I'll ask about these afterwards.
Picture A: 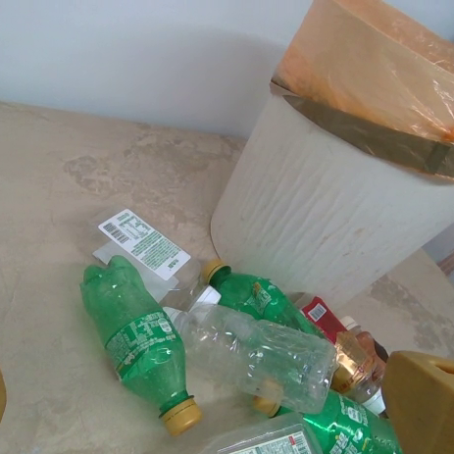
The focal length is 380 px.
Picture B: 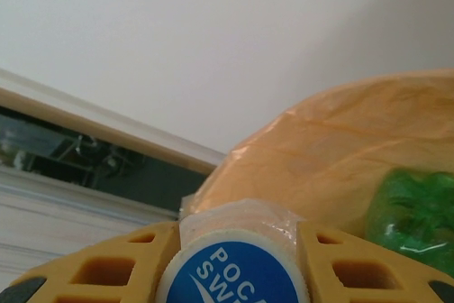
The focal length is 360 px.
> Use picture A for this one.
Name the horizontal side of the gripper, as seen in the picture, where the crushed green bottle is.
Left
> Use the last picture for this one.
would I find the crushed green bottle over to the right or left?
Right
